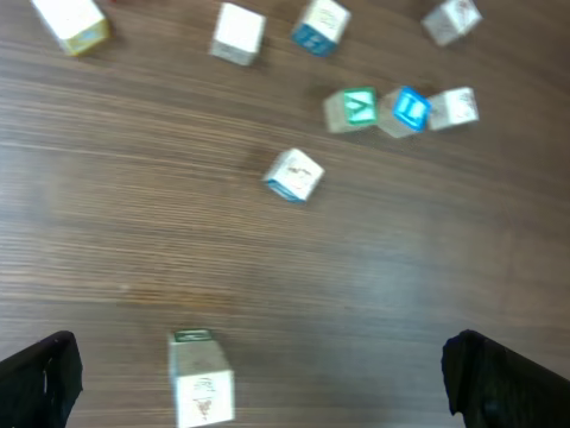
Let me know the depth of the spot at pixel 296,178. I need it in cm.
Its depth is about 29.7 centimetres.
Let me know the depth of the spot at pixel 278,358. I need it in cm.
Its depth is about 32.2 centimetres.
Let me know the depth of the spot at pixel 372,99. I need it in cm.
Its depth is about 32.0 centimetres.
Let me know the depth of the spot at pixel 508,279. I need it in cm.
Its depth is about 40.9 centimetres.
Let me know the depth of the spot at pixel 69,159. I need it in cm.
Its depth is about 26.9 centimetres.
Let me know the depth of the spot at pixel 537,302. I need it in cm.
Its depth is about 42.2 centimetres.
